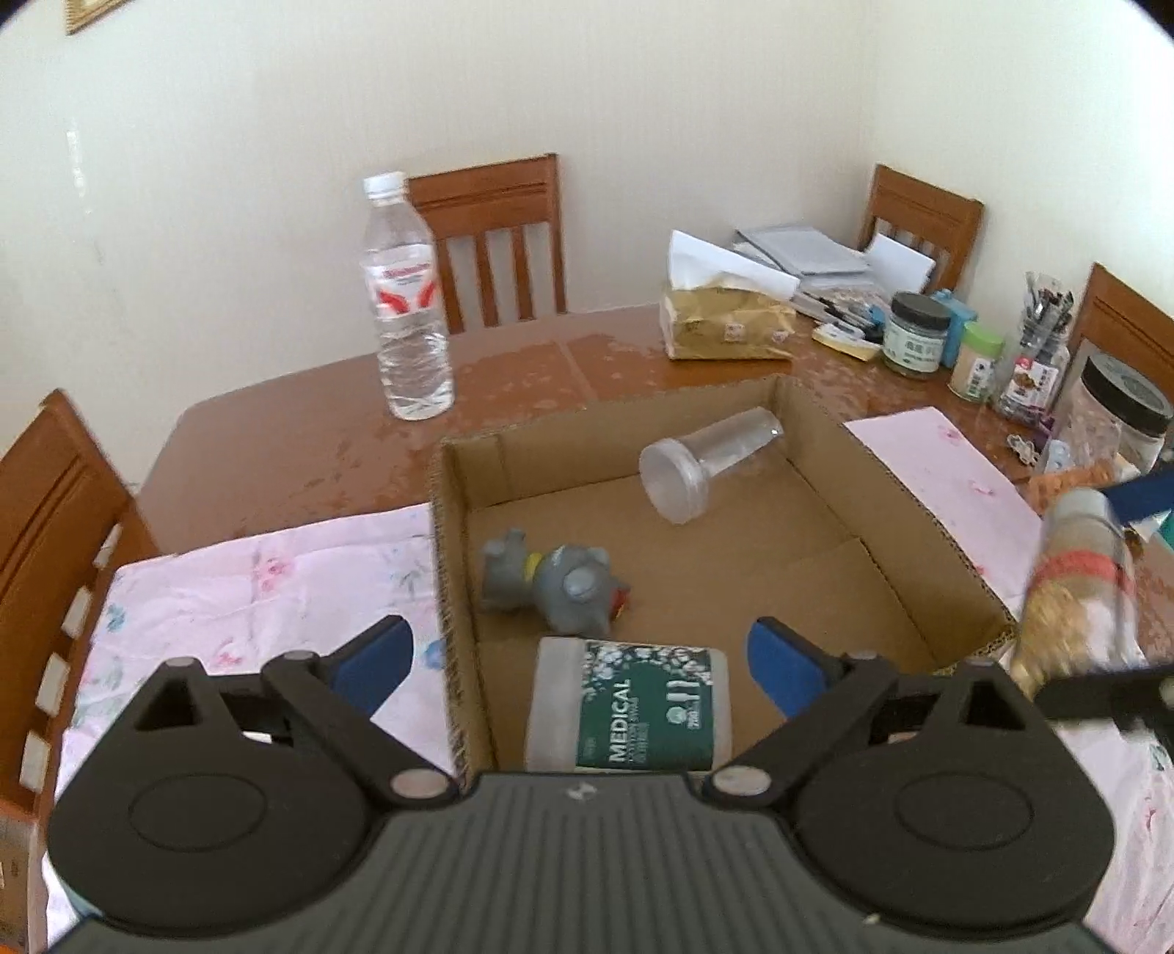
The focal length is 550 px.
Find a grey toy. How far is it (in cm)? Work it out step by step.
Location: (569, 584)
Edge pixels: (484, 569), (626, 602)
Size in pixels = sqrt((626 - 484)^2 + (602 - 569)^2) = 146 px
Real size ≈ 7.4 cm
Distance = focal length * real size / size in pixels = 550 * 7.4 / 146 = 27.9 cm
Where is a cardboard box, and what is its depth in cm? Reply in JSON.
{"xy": [817, 541], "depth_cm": 32.4}
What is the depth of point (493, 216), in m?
1.042
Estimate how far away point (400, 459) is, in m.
0.435
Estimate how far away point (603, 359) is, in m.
0.544
